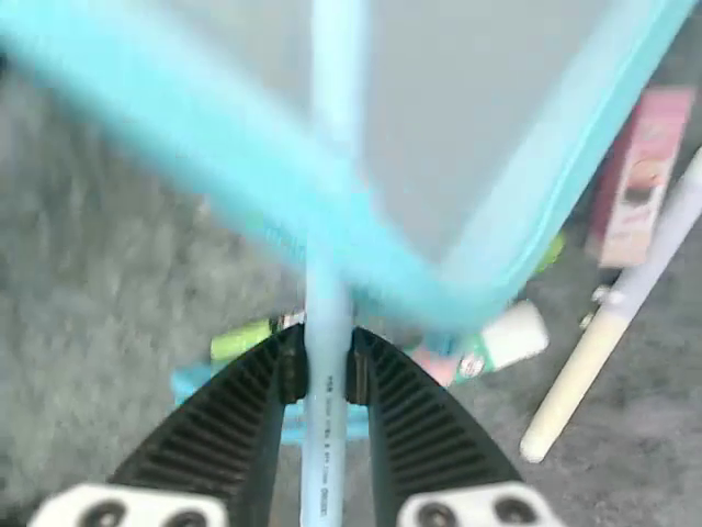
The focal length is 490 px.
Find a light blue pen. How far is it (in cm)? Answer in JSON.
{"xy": [327, 313], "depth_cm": 12.9}
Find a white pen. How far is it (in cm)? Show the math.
Location: (609, 331)
Opposite edges: (605, 298), (634, 316)
Span in the image = √((634 - 605)² + (316 - 298)²) = 34 px
Actual span ≈ 1.3 cm
Distance = focal length × actual span / span in the image = 490 × 1.3 / 34 = 18.7 cm
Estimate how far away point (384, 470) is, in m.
0.087
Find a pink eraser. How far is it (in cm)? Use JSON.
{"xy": [642, 165], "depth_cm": 17.5}
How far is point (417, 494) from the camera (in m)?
0.081
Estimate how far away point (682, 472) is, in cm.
22.7
